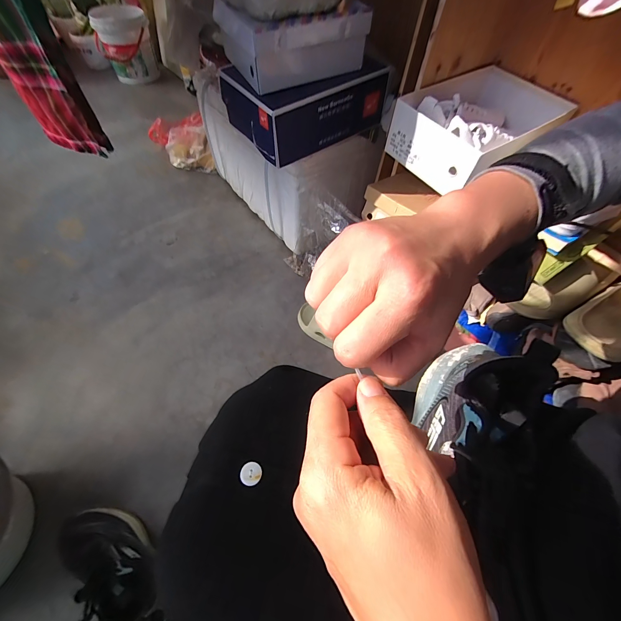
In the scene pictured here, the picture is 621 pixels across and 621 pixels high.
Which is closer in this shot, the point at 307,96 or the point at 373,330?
the point at 373,330

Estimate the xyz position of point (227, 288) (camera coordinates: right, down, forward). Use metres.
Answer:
(-0.252, -0.068, 0.894)

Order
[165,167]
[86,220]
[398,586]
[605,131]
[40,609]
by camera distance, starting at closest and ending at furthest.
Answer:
1. [398,586]
2. [605,131]
3. [40,609]
4. [86,220]
5. [165,167]

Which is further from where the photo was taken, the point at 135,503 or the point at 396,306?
the point at 135,503

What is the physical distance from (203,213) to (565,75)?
1.01m

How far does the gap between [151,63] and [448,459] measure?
2036mm

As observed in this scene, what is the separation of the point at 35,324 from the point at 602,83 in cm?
133.9

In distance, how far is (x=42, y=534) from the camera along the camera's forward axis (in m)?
0.58

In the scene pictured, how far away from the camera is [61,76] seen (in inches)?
18.38

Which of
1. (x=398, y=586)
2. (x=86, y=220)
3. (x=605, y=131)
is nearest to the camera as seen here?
(x=398, y=586)

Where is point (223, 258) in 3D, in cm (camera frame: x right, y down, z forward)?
(-28.6, -17.3, 96.7)

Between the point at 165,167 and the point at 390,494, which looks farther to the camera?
the point at 165,167

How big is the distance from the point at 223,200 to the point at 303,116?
0.58m

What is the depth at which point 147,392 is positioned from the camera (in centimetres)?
70.6

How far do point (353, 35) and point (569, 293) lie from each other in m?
0.64

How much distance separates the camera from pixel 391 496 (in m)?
0.12

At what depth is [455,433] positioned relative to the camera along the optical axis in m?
0.25

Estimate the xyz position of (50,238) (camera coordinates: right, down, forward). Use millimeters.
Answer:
(-844, -233, 953)

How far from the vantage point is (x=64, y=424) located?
2.226 feet

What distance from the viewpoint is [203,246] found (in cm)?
98.7

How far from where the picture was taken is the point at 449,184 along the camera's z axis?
1.789 ft

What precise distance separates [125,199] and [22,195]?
1.508 ft

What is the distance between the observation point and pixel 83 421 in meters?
0.68
